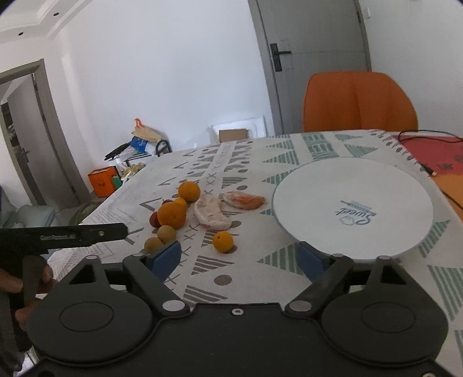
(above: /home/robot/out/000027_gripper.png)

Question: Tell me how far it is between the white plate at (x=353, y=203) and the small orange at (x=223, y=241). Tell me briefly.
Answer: It's about 0.18 m.

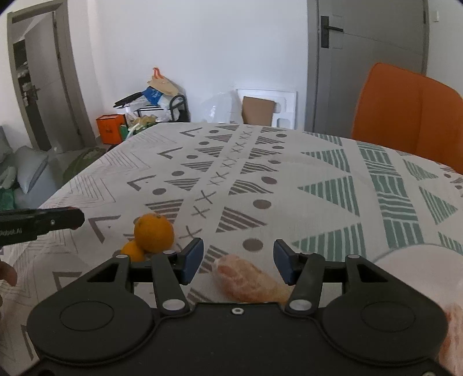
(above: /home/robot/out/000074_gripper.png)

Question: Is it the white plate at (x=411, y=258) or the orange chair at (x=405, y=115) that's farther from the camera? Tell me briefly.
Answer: My answer is the orange chair.

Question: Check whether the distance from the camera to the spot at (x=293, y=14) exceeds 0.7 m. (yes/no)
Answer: Yes

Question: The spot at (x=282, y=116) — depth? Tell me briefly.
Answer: 1.54 m, roughly.

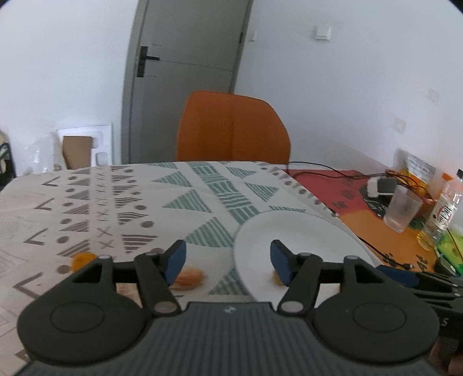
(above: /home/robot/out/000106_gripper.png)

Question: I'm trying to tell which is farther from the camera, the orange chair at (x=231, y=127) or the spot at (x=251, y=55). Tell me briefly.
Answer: The spot at (x=251, y=55) is more distant.

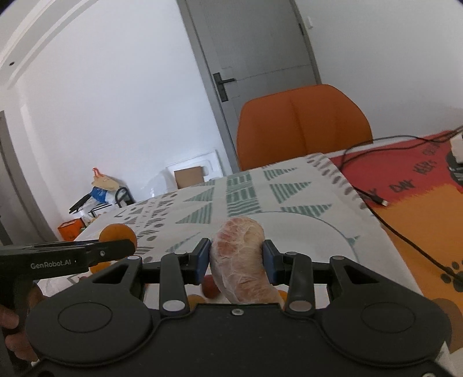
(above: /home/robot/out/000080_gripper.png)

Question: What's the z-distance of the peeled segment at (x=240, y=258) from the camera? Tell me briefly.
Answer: That's 0.11 m.

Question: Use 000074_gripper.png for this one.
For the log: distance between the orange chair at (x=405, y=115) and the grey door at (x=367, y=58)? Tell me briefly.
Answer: That's roughly 0.98 m.

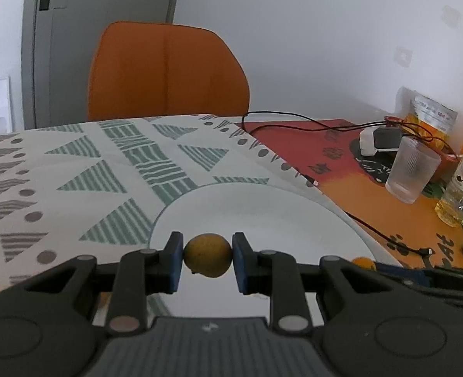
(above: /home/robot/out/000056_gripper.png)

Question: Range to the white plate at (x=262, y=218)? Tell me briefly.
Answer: The white plate at (x=262, y=218) sits about 0.30 m away.

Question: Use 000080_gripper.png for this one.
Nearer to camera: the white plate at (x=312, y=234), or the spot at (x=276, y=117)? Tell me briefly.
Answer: Pretty sure it's the white plate at (x=312, y=234).

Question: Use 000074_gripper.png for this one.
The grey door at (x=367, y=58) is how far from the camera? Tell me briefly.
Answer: It's about 1.05 m away.

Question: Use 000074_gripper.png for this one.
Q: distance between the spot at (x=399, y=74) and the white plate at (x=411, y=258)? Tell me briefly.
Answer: Roughly 0.61 m.

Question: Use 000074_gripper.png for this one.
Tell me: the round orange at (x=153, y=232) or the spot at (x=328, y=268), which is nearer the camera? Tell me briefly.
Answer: Looks like the spot at (x=328, y=268).

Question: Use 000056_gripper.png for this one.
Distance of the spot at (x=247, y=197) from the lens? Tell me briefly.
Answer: Its depth is about 0.31 m.

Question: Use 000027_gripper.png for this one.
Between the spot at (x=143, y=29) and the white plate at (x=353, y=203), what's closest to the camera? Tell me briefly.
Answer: Going with the white plate at (x=353, y=203).

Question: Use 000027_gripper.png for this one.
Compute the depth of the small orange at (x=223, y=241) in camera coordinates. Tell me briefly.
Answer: I'd estimate 0.25 m.

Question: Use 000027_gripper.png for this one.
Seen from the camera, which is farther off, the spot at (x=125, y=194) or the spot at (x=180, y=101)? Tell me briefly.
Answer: That would be the spot at (x=180, y=101).

